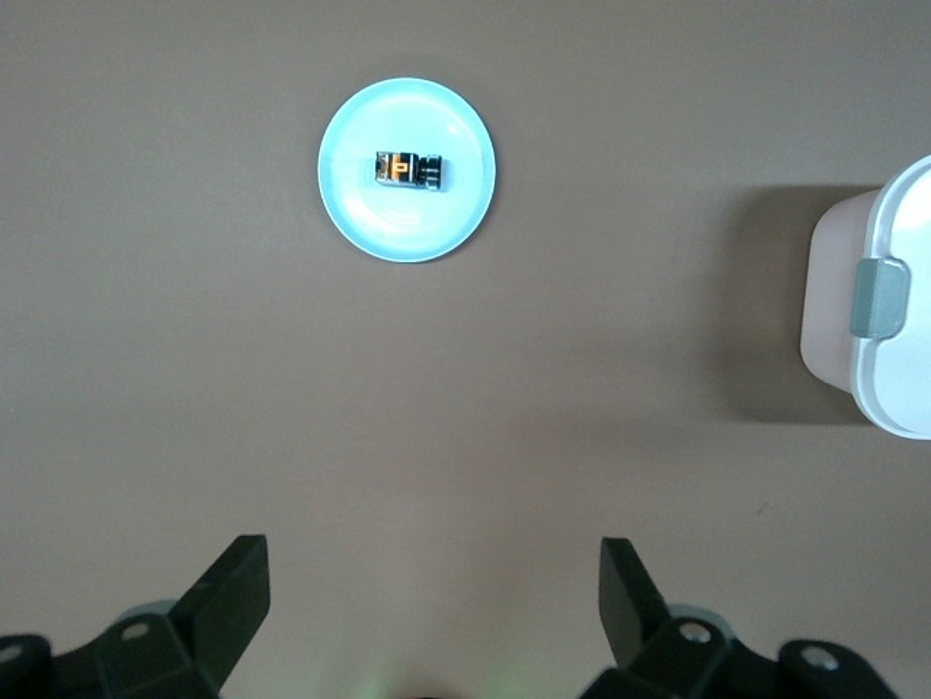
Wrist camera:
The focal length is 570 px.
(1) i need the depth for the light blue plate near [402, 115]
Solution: 58.8 cm
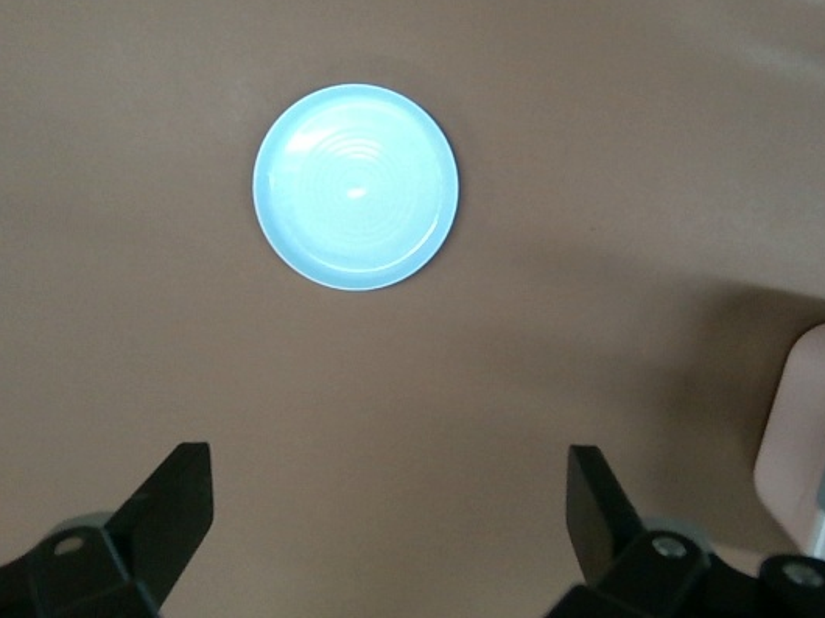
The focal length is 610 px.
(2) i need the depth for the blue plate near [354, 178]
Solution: 55.7 cm
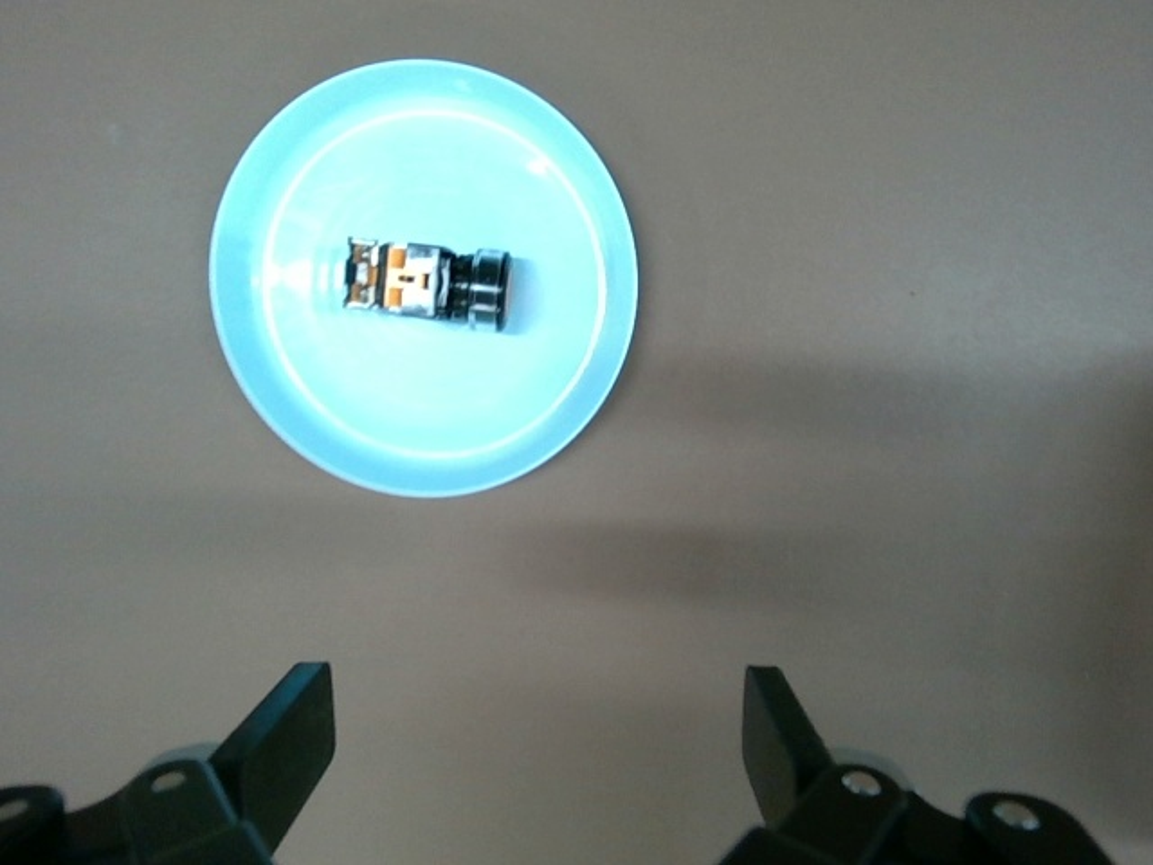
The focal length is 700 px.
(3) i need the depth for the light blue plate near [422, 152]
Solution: 30.6 cm
